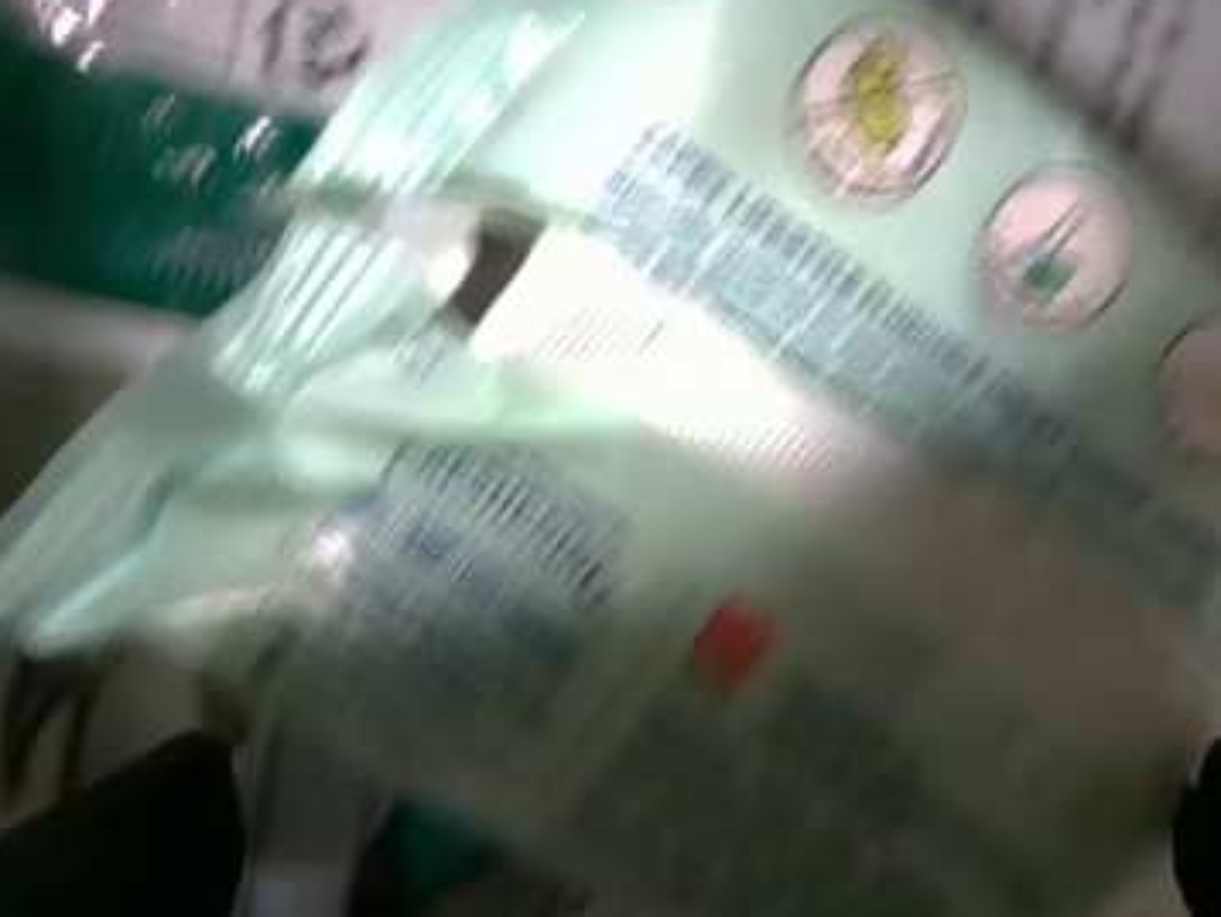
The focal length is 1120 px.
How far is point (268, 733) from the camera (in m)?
0.095
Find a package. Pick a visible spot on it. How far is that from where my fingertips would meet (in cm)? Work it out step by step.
Where the fingertips would meet: pixel (692, 798), depth ~ 9.5 cm
Package: pixel (737, 484), depth ~ 9.0 cm
Forward = object depth - fingertip depth = 9.0 - 9.5 = -0.5 cm
Right of the fingertips ~ 0.4 cm
Down from the fingertips ~ -2.7 cm
Distance = sqrt(forward**2 + right**2 + down**2) = sqrt((-0.5)**2 + 0.4**2 + (-2.7)**2) = 2.8 cm
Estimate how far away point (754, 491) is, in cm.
9.1
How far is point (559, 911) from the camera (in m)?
0.105
